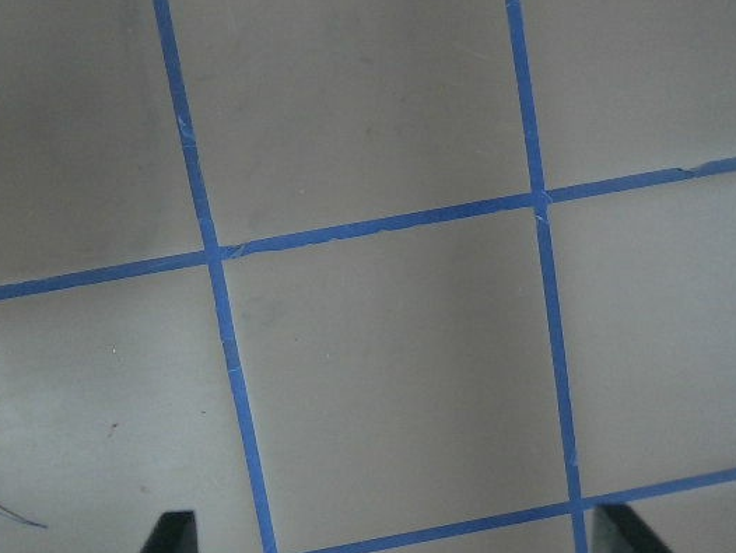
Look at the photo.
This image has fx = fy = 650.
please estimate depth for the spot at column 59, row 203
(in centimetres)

44.5

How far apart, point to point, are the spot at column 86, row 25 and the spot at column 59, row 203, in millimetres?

121

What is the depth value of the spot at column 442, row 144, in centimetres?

46.6

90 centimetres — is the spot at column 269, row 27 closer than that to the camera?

Yep.

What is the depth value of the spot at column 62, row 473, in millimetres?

468

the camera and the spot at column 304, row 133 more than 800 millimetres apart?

Nope.

